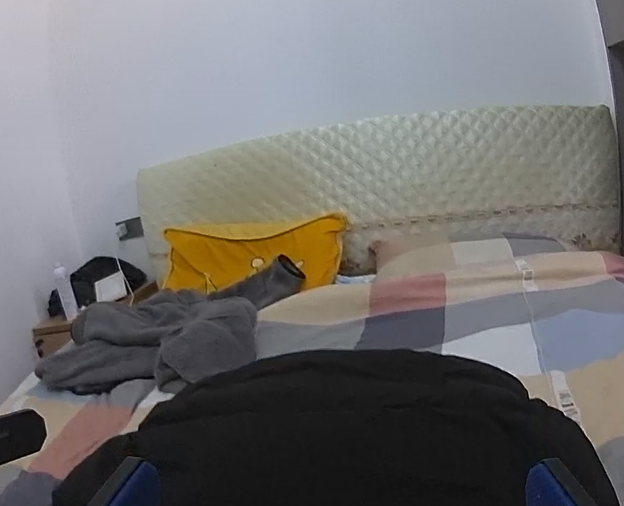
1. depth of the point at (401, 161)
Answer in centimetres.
138.8 centimetres.
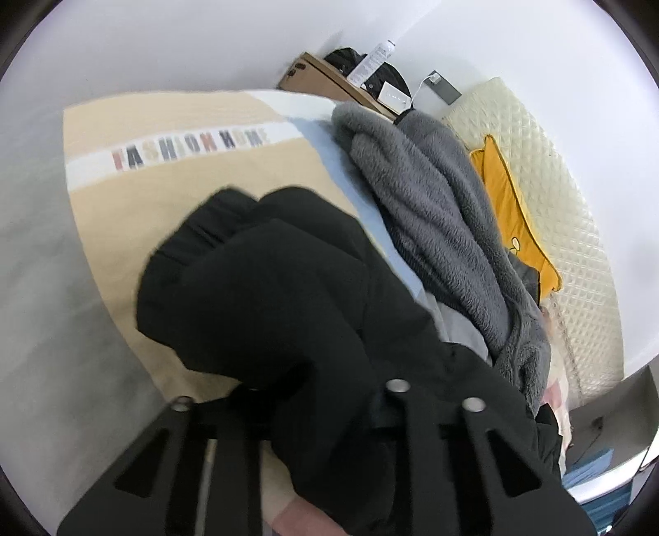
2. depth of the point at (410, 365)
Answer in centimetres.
11.8 centimetres.
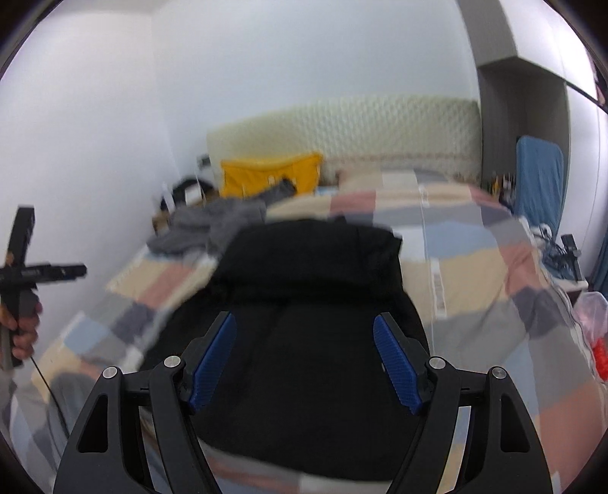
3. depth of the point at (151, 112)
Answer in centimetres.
131.3 centimetres.
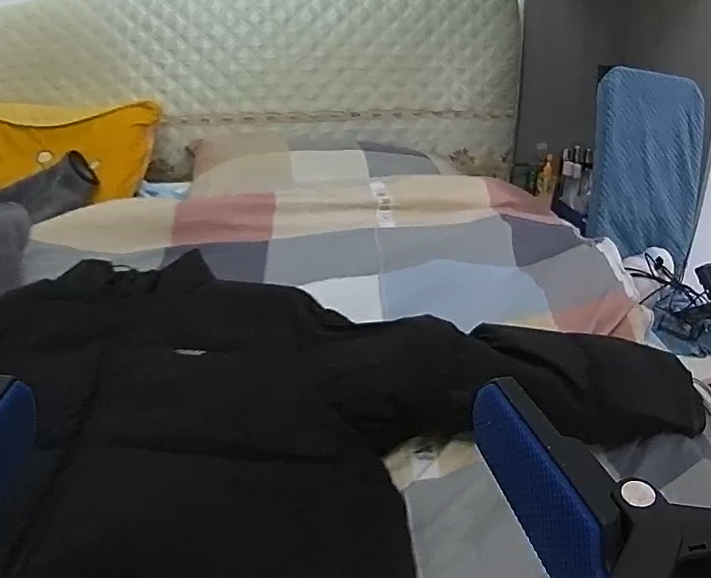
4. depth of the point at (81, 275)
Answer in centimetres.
65.7 centimetres.
